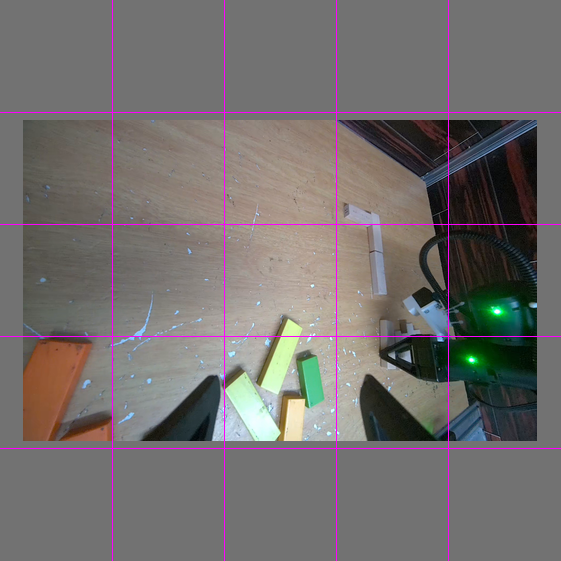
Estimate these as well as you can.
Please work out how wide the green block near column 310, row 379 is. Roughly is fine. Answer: 0.03 meters
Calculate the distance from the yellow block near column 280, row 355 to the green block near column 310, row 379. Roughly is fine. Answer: 0.06 meters
